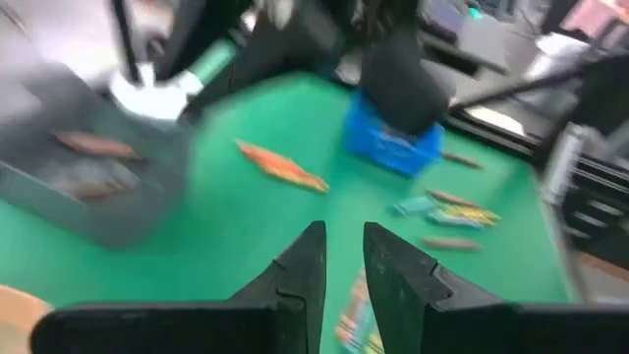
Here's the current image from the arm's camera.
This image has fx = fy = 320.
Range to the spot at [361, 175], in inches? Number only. 19.3
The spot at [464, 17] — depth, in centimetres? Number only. 104.8
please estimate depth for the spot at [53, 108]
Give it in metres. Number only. 0.377
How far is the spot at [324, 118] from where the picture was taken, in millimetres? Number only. 574
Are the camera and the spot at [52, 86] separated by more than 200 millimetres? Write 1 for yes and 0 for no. 1
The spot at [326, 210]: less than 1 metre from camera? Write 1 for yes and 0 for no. 1
